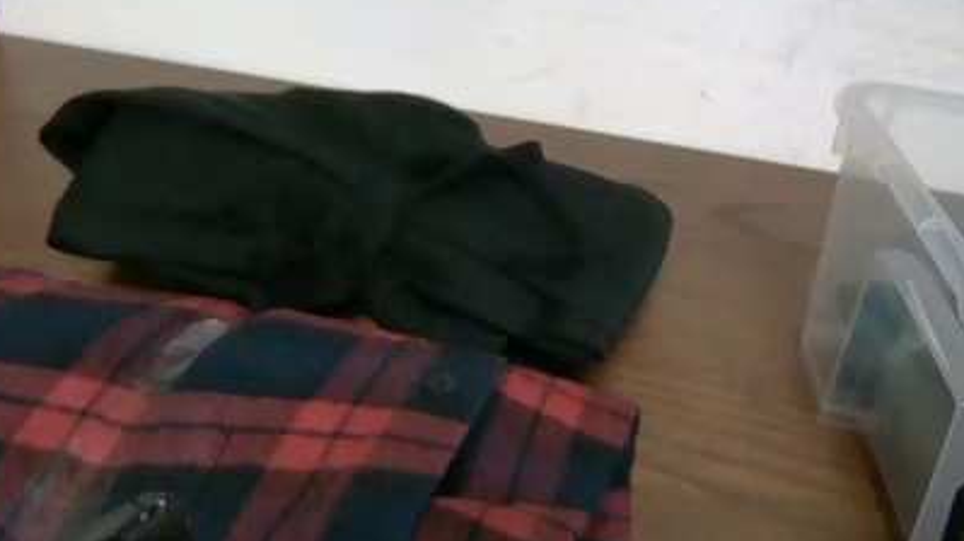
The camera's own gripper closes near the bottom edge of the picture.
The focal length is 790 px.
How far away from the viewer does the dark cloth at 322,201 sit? approximately 13.8 inches
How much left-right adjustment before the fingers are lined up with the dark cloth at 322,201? left by 4.0 inches
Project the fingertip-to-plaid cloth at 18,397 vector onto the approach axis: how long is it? approximately 4.8 inches
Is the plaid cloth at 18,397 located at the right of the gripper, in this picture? no
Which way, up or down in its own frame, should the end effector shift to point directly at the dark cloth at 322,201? down
